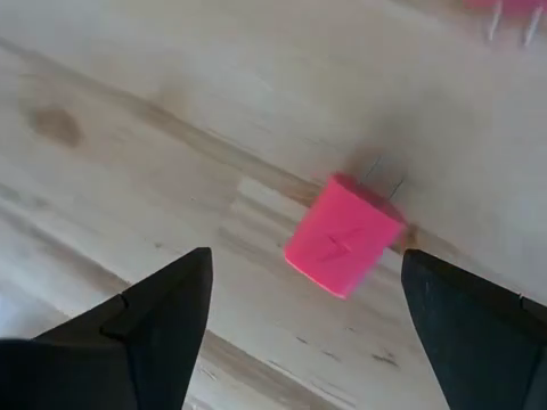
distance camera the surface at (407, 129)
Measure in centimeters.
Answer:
16.4
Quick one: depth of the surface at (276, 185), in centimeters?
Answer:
18.3
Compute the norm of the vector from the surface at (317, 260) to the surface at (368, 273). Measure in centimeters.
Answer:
4.2
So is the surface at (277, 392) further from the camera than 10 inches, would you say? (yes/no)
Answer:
No.
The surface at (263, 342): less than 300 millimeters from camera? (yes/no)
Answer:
Yes.
